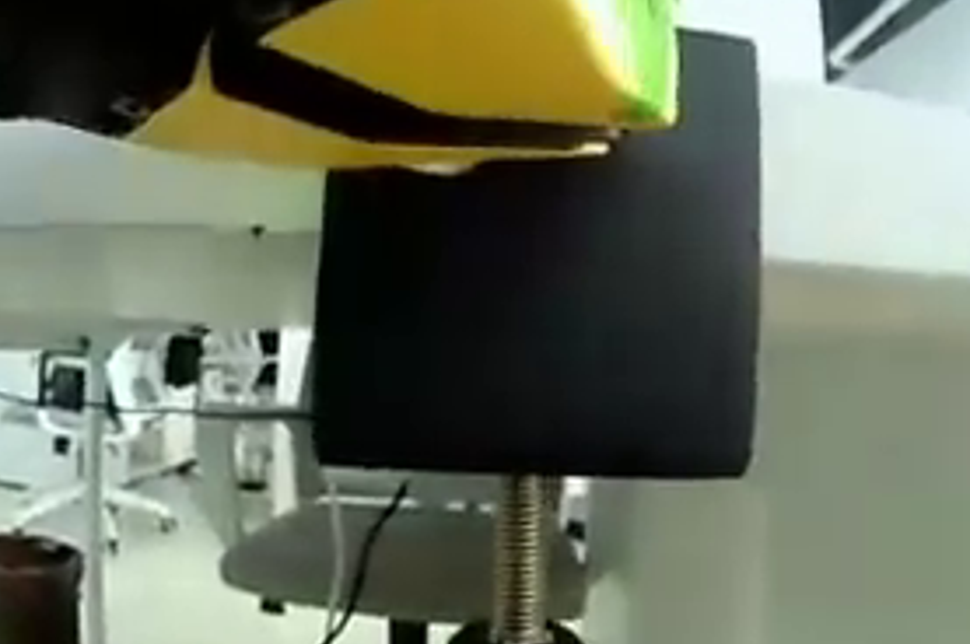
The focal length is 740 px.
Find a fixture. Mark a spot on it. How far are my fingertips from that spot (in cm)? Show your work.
Where the fingertips would meet: at (586, 623), depth ~ 12.8 cm
Fixture: at (534, 323), depth ~ 7.5 cm
Ahead = object depth - fingertip depth = 7.5 - 12.8 = -5.3 cm
Right of the fingertips ~ -1.0 cm
Down from the fingertips ~ -5.5 cm
Total distance = sqrt(ahead**2 + right**2 + down**2) = sqrt((-5.3)**2 + (-1.0)**2 + (-5.5)**2) = 7.7 cm
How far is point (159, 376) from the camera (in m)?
2.50
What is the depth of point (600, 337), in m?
0.08
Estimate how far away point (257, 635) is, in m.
1.59
